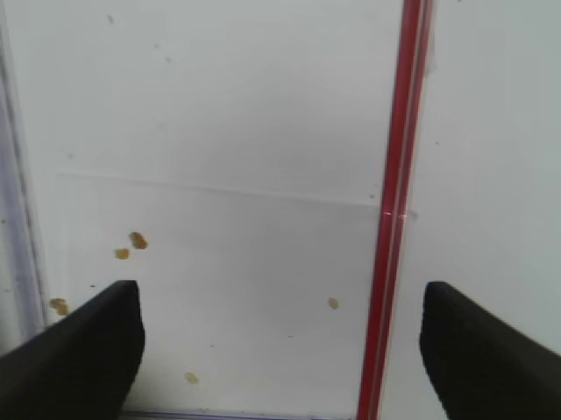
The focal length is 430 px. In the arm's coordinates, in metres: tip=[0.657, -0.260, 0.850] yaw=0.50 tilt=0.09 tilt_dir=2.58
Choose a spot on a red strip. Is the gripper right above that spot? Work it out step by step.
Red strip: pixel (415, 17)
Spot straight below the gripper: (288, 222)
Error right in the picture ~ 0.047 m
Error up in the picture ~ 0.084 m
Picture right, in the arm's axes = (cos(yaw), sin(yaw)) = (cos(0.50), sin(0.50)) = (0.878, 0.479)
Picture up, in the arm's axes = (-sin(yaw), cos(yaw)) = (-0.479, 0.878)
Move = error right * picture right + error up * picture up = 0.047 * (0.878, 0.479) + 0.084 * (-0.479, 0.878) = (0.001, 0.096) m
Goal = tip + move = (0.657, -0.260) + (0.001, 0.096) = (0.658, -0.164) m
Length of the move = sqrt(0.001**2 + 0.096**2) = 0.096 m
Lined up (within 0.02 m)? 0.096 >= 0.02, so no
